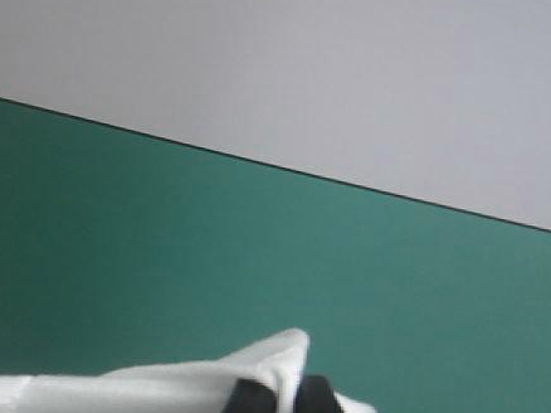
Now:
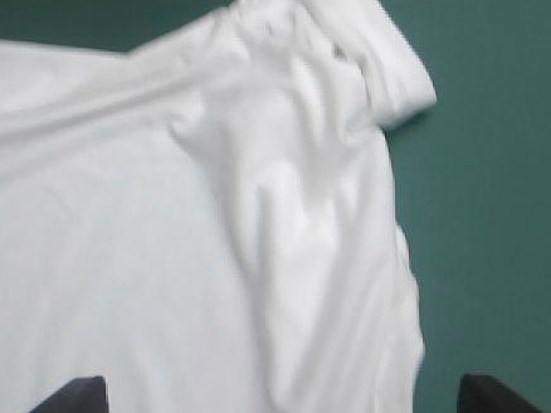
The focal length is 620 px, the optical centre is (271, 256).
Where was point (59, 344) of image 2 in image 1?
out of view
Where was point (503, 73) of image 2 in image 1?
out of view
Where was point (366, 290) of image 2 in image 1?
out of view
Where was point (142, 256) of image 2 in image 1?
out of view
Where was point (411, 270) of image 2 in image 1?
out of view
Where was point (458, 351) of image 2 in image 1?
out of view
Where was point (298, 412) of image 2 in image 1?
out of view
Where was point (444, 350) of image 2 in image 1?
out of view
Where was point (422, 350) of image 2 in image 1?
out of view
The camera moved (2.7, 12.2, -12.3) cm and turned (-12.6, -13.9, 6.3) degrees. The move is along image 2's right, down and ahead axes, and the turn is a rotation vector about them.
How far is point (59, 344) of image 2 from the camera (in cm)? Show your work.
Match in image 1: out of view, so can't triangulate
Depth ≈ 39.0 cm
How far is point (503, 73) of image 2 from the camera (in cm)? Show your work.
Match in image 1: out of view, so can't triangulate
Depth ≈ 41.5 cm
